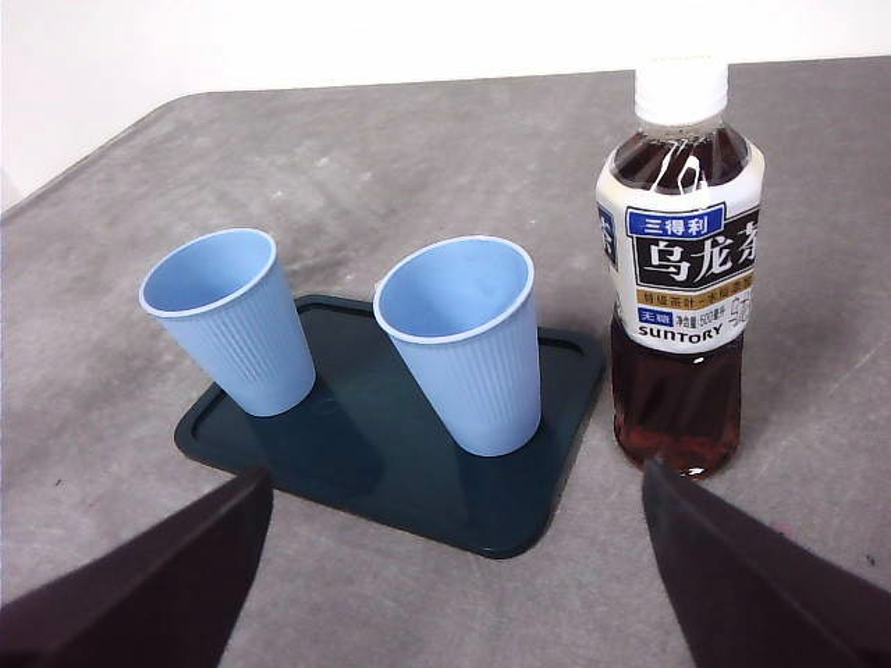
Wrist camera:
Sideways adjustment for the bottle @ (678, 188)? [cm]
right: 7.7
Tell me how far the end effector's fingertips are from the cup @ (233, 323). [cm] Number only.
27.4
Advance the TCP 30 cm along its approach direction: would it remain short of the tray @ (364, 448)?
no
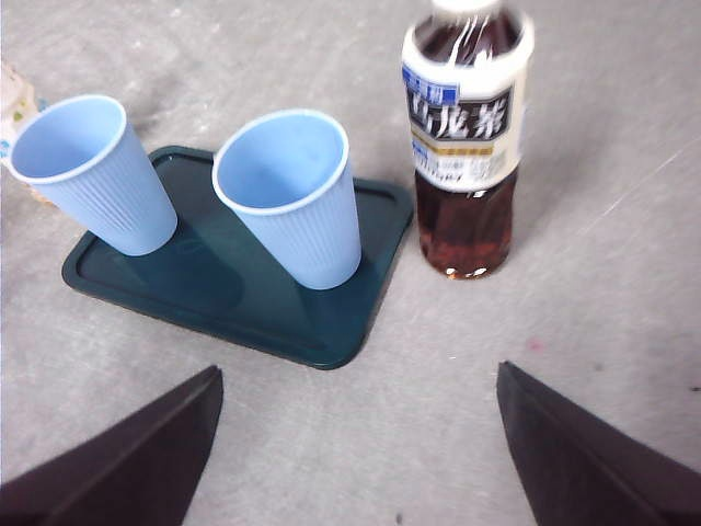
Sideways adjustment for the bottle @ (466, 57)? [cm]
right: 4.3
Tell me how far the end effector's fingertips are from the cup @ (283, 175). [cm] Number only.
24.0
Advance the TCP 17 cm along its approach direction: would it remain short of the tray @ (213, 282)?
yes
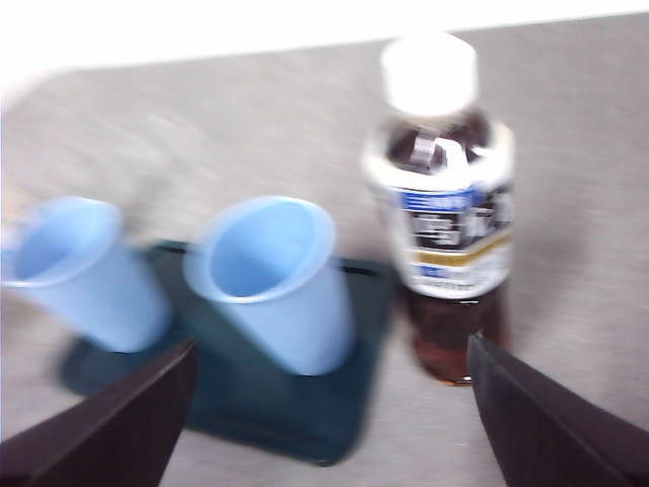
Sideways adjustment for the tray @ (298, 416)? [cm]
left: 2.3
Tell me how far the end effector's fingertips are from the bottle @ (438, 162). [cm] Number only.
9.4
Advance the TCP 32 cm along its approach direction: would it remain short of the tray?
no
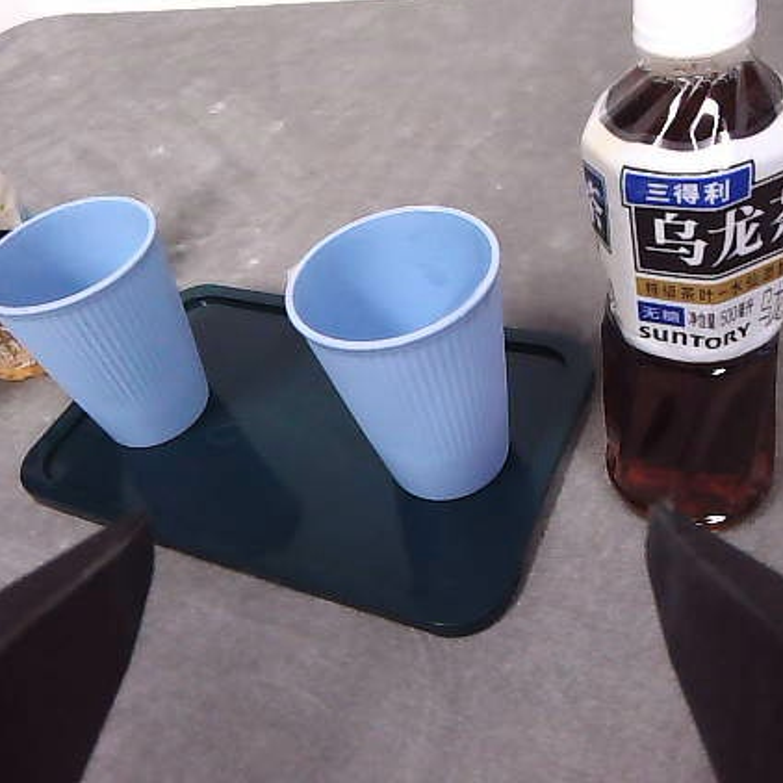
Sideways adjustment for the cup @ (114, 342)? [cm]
left: 12.7
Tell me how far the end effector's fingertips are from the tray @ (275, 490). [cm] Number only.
27.4
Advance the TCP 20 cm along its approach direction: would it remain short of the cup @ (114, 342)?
yes
